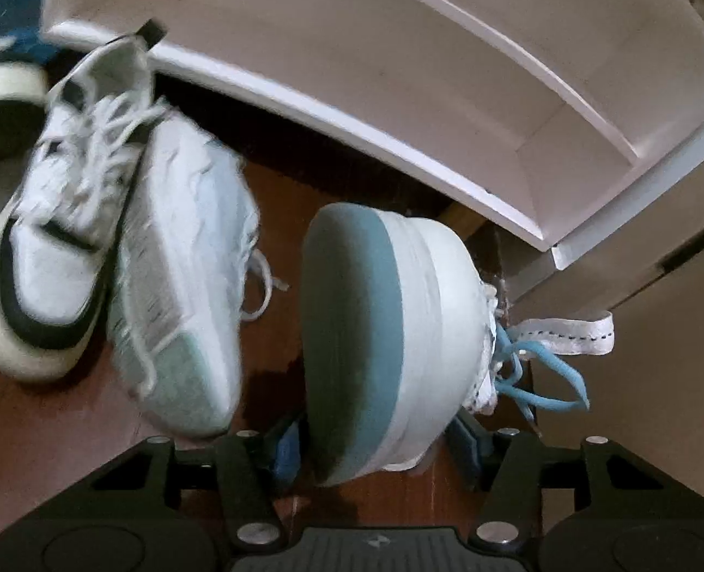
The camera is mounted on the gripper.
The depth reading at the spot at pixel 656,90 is 327 millimetres.
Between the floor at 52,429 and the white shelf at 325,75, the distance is 408 millimetres.
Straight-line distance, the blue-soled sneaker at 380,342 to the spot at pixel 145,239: 184 millimetres.
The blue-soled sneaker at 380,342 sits 93 millimetres from the camera.
